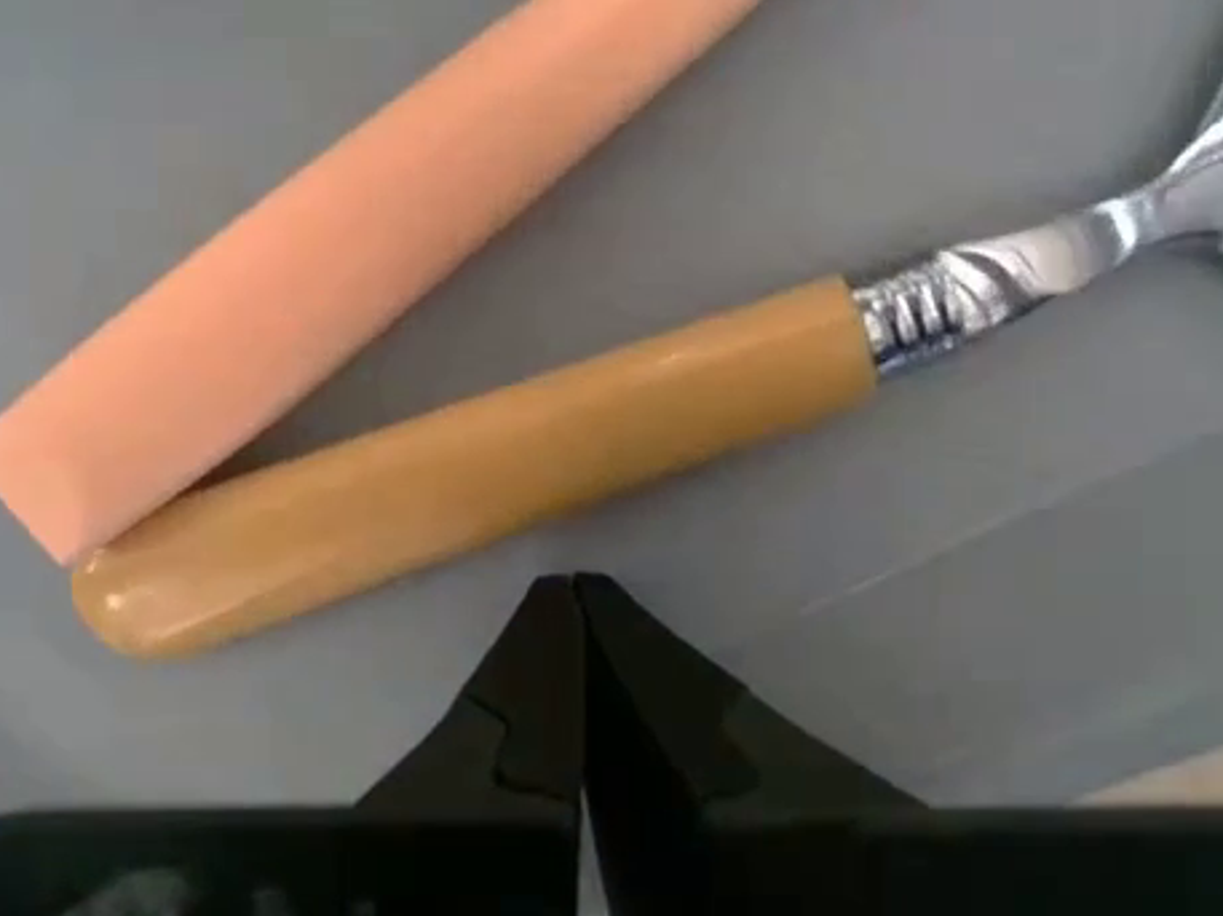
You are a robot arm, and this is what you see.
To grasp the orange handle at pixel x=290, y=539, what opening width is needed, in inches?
~0.6in.
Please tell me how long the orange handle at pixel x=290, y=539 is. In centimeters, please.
~9.2cm.
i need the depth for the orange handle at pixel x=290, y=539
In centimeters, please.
~9.7cm.
